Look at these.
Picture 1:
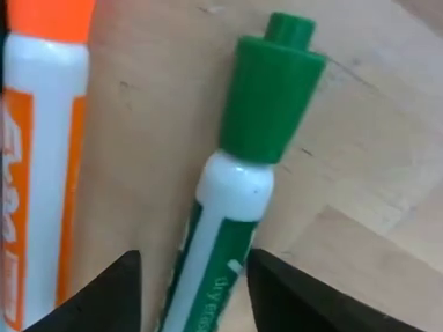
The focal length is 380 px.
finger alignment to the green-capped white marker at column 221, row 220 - right: 2 mm / up: 21 mm
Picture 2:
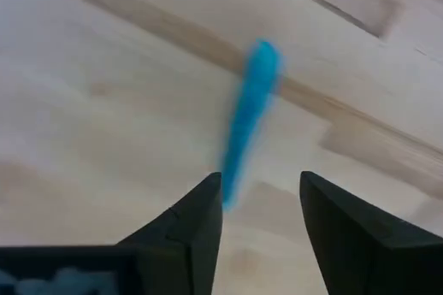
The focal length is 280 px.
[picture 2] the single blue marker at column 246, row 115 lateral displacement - left: 8 mm
